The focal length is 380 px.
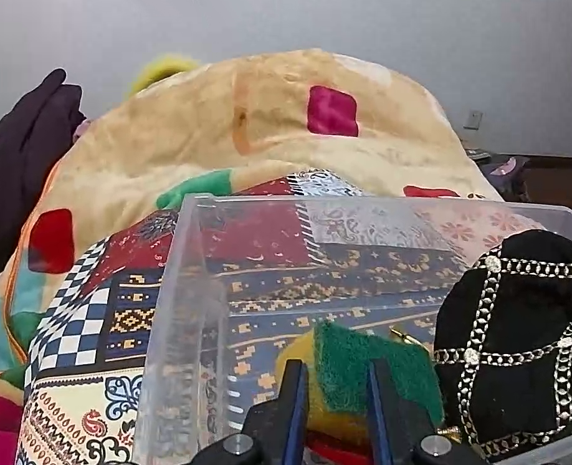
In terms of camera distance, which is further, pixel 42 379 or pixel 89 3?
pixel 89 3

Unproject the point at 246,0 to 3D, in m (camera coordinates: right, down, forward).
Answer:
(-0.166, -0.816, 1.173)

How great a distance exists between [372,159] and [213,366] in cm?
40.7

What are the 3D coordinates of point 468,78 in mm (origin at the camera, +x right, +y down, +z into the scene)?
(769, -700, 1452)

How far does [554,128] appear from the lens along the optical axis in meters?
1.65

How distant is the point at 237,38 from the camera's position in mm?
1252

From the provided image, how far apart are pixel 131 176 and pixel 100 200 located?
7.4 centimetres

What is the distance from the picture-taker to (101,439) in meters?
0.16

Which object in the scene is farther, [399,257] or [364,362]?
[399,257]

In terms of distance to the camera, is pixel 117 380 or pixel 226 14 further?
pixel 226 14

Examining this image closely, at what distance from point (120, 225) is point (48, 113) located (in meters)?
0.39

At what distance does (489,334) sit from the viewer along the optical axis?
15.5cm

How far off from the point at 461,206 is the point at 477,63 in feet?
5.13

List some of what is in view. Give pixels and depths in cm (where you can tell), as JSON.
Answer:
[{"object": "patterned bedspread", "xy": [93, 322], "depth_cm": 23.0}, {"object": "clear plastic bin", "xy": [192, 272]}]

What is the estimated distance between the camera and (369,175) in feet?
1.63

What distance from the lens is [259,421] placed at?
8.7cm

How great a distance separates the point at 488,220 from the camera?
0.22 meters

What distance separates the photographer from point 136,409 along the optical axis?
177 mm
